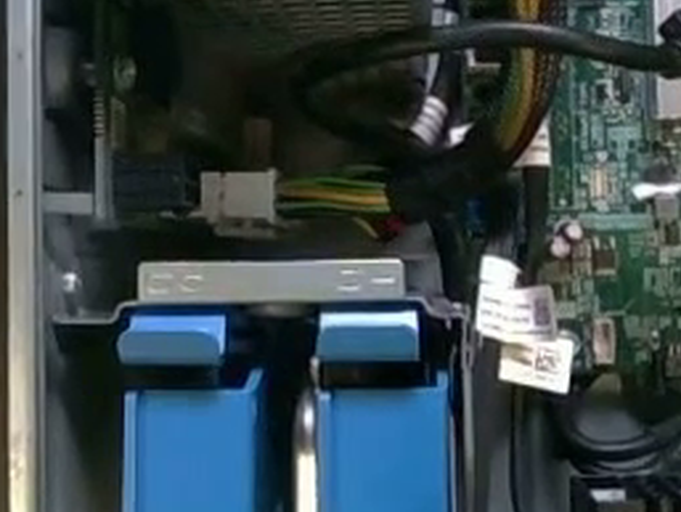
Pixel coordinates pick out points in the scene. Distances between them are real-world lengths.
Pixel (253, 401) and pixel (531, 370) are ten centimetres apart.
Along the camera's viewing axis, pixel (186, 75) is twenty-one centimetres out.
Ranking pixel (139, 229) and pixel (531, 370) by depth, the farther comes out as pixel (531, 370).
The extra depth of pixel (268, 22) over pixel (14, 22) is five centimetres.
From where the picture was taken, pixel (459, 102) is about thirty-one centimetres away.
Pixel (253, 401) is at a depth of seventeen centimetres.
